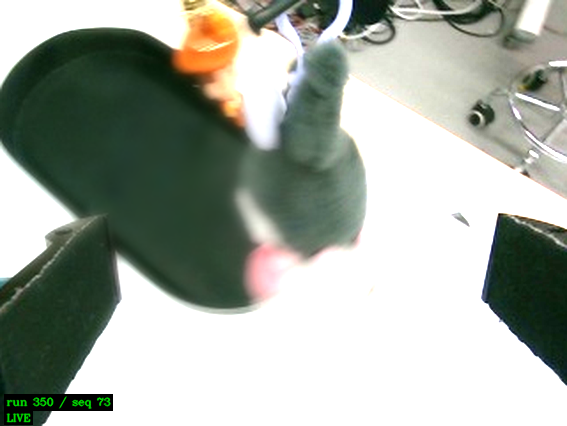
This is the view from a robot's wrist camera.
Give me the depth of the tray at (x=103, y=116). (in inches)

roughly 12.7 in

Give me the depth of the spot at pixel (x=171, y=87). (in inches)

roughly 13.3 in

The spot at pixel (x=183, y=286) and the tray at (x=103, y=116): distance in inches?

roughly 6.6 in

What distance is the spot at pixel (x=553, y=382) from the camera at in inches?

roughly 10.3 in

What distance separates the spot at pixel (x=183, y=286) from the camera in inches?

roughly 10.6 in

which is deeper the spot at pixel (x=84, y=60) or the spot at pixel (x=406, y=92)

the spot at pixel (x=406, y=92)

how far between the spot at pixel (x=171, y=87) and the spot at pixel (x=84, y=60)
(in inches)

roughly 3.5 in

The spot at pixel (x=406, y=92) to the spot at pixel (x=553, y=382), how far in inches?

roughly 40.4 in

